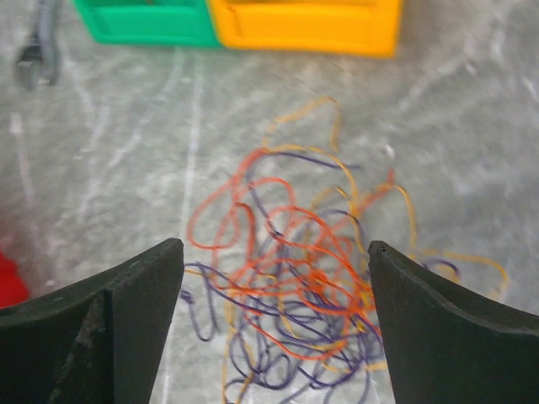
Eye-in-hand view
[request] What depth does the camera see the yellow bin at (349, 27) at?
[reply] 8.6 inches
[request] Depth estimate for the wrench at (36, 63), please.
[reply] 14.1 inches
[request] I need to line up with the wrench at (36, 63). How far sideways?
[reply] 9.6 inches to the left
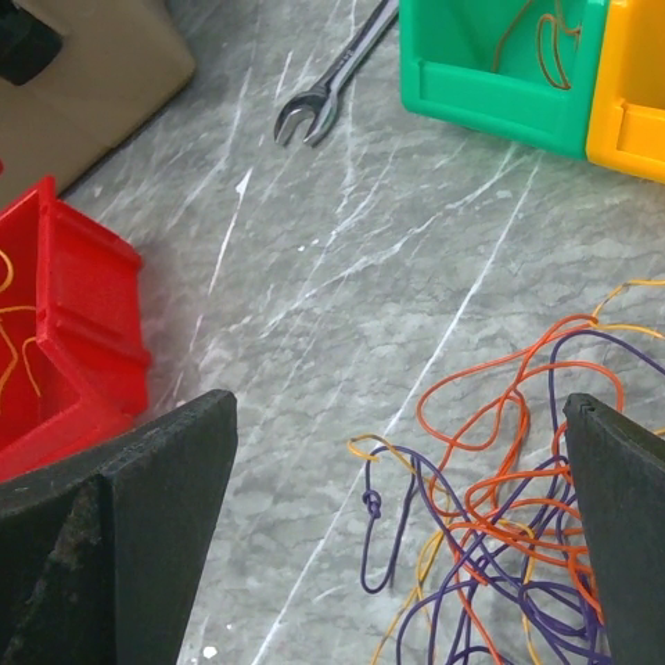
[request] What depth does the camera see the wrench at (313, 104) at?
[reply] 16.6 inches
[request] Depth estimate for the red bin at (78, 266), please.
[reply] 15.0 inches
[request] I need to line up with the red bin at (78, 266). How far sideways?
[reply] 8.4 inches to the left
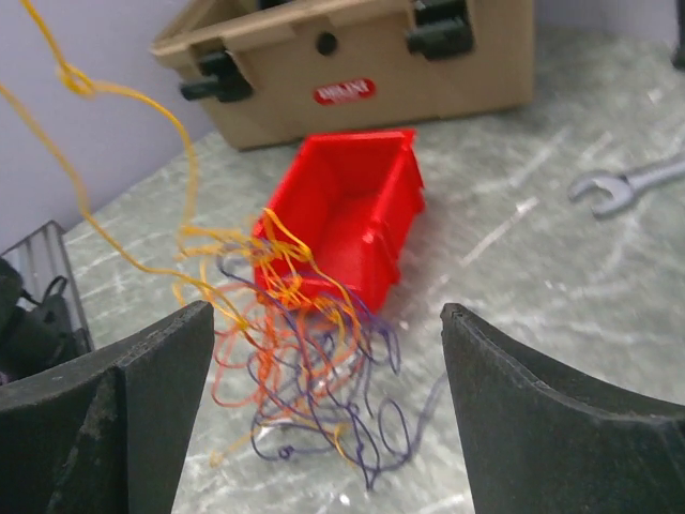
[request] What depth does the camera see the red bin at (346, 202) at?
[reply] 20.5 inches
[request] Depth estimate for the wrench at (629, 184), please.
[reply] 16.0 inches
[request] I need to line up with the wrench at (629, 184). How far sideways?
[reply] 10.1 inches to the right
